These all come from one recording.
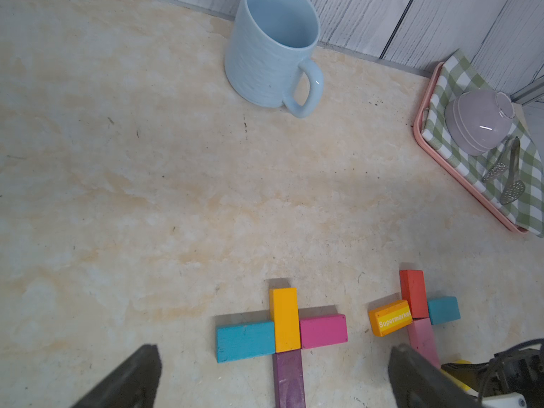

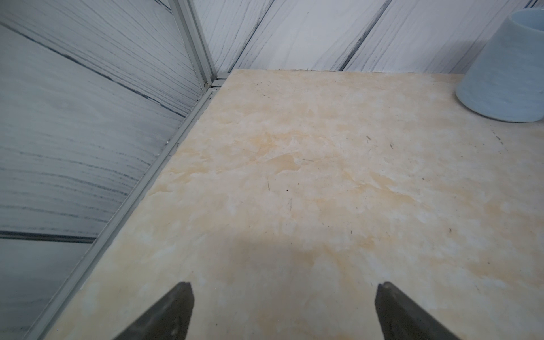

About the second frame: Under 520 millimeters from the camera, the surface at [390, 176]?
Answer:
yes
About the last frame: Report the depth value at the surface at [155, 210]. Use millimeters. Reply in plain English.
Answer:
Estimated at 207 millimeters.
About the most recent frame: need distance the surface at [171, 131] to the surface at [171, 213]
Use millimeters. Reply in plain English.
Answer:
I get 192 millimeters.
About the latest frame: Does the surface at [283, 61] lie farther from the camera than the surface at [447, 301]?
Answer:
yes
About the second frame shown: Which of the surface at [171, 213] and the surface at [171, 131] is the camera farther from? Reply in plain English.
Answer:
Looks like the surface at [171, 131].
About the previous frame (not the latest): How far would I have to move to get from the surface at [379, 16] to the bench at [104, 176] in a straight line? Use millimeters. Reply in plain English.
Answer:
It comes to 459 millimeters.
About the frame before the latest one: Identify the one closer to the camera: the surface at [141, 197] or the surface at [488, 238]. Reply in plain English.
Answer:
I'd say the surface at [141, 197].
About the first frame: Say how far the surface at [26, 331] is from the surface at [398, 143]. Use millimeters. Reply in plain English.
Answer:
About 513 millimeters, straight-line.
